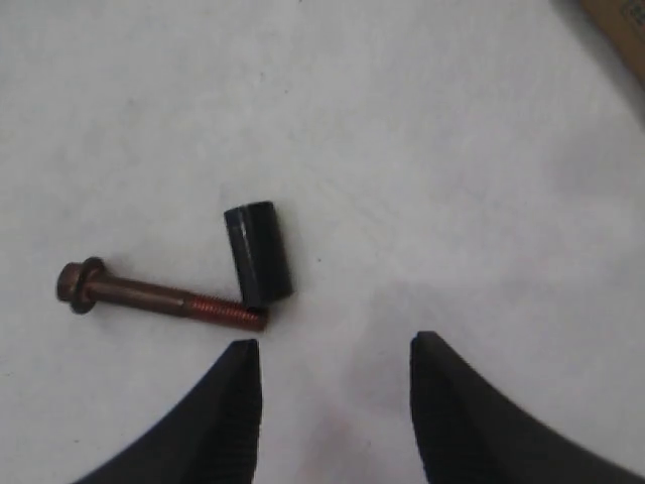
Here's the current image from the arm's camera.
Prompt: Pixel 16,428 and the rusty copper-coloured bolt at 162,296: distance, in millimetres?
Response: About 83 mm.

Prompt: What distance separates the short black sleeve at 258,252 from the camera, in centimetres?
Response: About 16.3 cm.

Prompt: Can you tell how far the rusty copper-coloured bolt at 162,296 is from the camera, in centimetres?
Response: About 17.3 cm.

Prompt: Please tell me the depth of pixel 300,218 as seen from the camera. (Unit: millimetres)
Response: About 178 mm.

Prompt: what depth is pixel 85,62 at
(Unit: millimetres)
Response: About 187 mm.

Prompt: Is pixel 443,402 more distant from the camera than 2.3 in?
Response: Yes.

